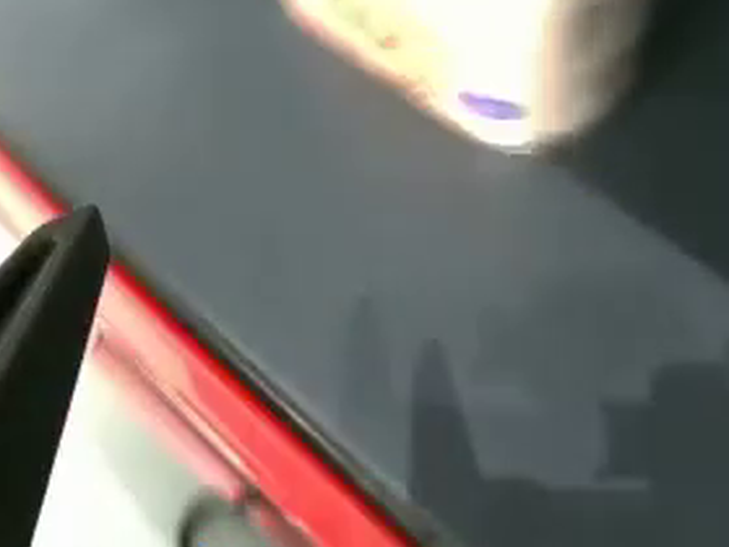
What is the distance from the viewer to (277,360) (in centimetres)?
31.5

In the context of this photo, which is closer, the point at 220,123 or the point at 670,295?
the point at 670,295

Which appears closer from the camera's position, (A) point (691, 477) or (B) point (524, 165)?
(A) point (691, 477)

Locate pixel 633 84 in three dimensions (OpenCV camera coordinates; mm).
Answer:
(110, -76, 346)

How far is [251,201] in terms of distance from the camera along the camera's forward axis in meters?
0.348

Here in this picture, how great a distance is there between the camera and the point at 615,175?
329 millimetres

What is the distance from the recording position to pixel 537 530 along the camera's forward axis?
0.276 m

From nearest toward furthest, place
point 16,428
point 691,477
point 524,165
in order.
point 16,428 < point 691,477 < point 524,165

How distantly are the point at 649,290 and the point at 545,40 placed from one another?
0.097 meters

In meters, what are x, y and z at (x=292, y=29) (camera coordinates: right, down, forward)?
(-0.032, -0.110, 0.387)

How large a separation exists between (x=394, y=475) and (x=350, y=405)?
3.0cm

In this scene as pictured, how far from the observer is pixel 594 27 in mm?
283

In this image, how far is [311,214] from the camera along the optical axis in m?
0.341

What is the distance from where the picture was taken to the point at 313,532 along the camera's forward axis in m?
0.298

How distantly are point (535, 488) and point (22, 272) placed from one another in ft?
0.697

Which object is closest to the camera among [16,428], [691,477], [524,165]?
[16,428]

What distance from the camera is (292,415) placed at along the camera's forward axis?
306mm

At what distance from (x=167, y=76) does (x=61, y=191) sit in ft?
0.231

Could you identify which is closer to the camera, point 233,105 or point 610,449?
point 610,449

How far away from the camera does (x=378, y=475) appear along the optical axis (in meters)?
0.290

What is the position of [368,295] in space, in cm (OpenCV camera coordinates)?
(0.2, 0.8, 32.2)

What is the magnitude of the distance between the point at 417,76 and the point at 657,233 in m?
0.108

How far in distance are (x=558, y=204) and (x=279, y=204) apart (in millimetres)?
110
